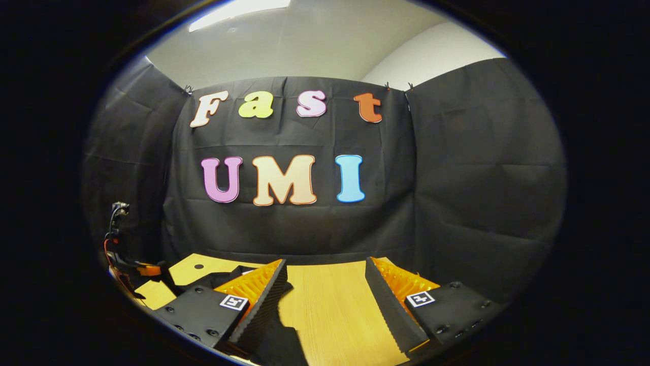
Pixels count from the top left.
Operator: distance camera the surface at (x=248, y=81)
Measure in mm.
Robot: 802 mm
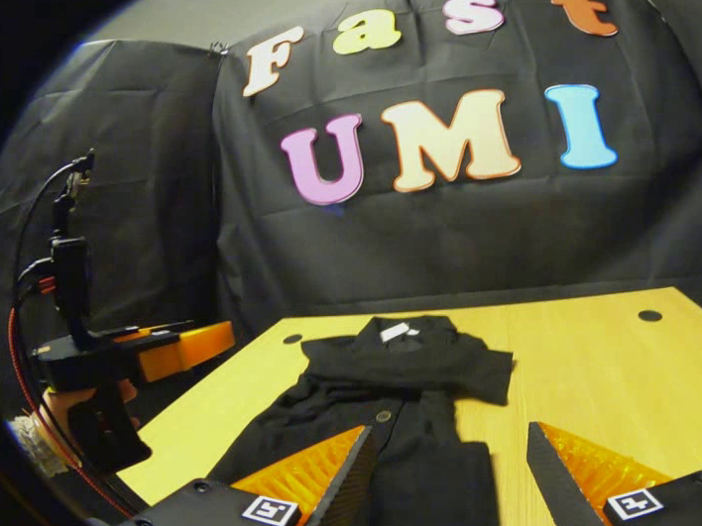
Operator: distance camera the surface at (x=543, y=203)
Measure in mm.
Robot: 754 mm
